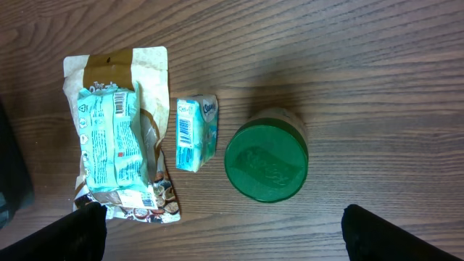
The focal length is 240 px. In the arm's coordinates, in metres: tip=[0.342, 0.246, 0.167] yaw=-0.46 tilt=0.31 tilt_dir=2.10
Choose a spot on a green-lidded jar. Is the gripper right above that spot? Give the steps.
Green-lidded jar: pixel (266, 151)
Spot straight below the gripper: (260, 145)
Gap right in the picture ≈ 0.004 m
Gap up in the picture ≈ -0.004 m
Picture right, in the arm's axes = (cos(yaw), sin(yaw)) = (cos(-0.46), sin(-0.46)) = (0.896, -0.444)
Picture up, in the arm's axes = (-sin(yaw), cos(yaw)) = (0.444, 0.896)
Move = gap right · picture right + gap up · picture up = 0.004 · (0.896, -0.444) + (-0.004) · (0.444, 0.896) = (0.002, -0.005) m
Target = tip + move = (0.342, 0.246) + (0.002, -0.005) = (0.344, 0.241) m
Distance to move = √(0.002² + (-0.005)²) = 0.005 m
Lined up (within 0.02 m)? 0.005 < 0.02, so yes
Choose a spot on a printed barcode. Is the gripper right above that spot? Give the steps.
Printed barcode: pixel (119, 95)
Spot straight below the gripper: (260, 145)
Gap right in the picture ≈ -0.169 m
Gap up in the picture ≈ 0.026 m
Picture right, in the arm's axes = (cos(yaw), sin(yaw)) = (cos(-0.46), sin(-0.46)) = (0.896, -0.444)
Picture up, in the arm's axes = (-sin(yaw), cos(yaw)) = (0.444, 0.896)
Move = gap right · picture right + gap up · picture up = -0.169 · (0.896, -0.444) + 0.026 · (0.444, 0.896) = (-0.140, 0.098) m
Target = tip + move = (0.342, 0.246) + (-0.140, 0.098) = (0.202, 0.344) m
Distance to move = √((-0.140)² + 0.098²) = 0.171 m
Lined up (within 0.02 m)? 0.171 ≥ 0.02, so no
